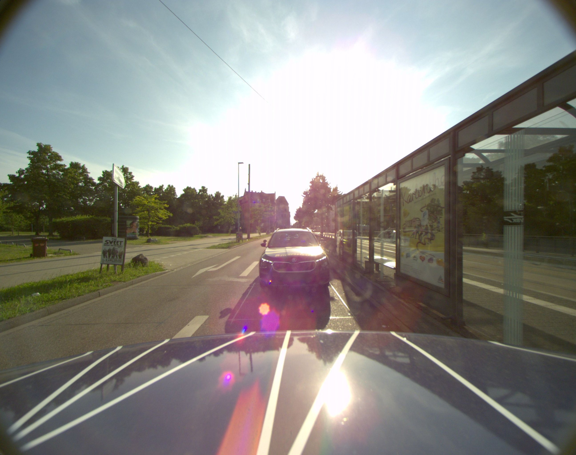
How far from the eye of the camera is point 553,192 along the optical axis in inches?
737

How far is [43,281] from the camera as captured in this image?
6.02 m

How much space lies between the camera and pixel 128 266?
26.3 ft

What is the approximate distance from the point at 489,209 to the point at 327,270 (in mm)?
27820

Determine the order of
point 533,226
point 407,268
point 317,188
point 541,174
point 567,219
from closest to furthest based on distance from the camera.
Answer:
point 407,268, point 317,188, point 541,174, point 533,226, point 567,219

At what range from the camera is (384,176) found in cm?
506

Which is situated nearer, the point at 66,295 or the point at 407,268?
the point at 407,268

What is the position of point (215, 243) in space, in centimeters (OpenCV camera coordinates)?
(-748, 142, 2050)

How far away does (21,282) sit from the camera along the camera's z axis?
5.89m

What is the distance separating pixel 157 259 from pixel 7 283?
4959mm

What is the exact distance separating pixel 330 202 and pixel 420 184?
44.0ft

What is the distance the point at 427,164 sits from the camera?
10.2 ft

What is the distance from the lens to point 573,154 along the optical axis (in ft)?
9.14

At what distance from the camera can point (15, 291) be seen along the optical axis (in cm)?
516

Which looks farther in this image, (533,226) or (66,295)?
(533,226)

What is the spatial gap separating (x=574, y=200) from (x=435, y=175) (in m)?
29.8

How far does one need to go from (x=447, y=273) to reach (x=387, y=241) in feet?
74.0

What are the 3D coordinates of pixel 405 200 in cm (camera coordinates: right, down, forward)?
(209, -53, 365)

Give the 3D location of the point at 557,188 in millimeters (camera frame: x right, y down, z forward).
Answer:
(23733, -3653, 17871)

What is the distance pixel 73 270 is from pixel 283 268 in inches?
335

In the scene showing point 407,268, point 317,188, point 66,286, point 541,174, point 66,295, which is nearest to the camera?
point 407,268

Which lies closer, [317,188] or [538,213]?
[317,188]

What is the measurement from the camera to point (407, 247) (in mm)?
3579
